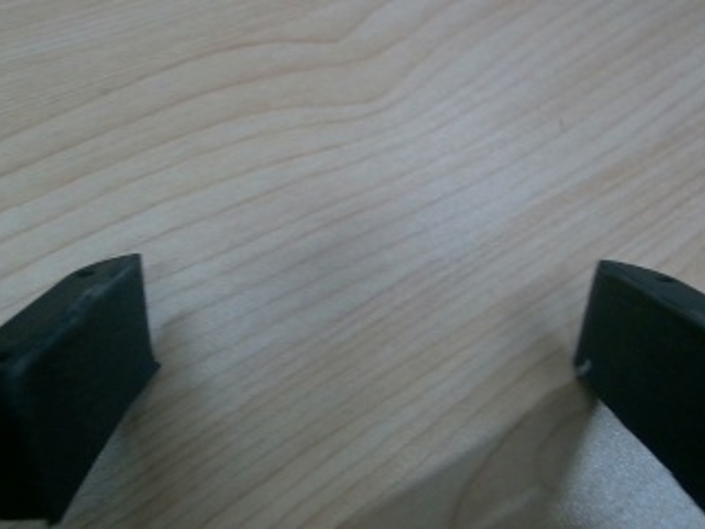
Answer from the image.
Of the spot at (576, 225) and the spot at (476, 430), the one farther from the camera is the spot at (576, 225).
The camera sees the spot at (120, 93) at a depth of 12.5 cm.
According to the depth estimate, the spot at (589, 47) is 14.5 cm from the camera.
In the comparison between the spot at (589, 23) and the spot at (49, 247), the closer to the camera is the spot at (49, 247).
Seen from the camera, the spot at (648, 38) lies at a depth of 14.9 cm.
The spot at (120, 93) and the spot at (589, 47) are 13.5 cm apart.
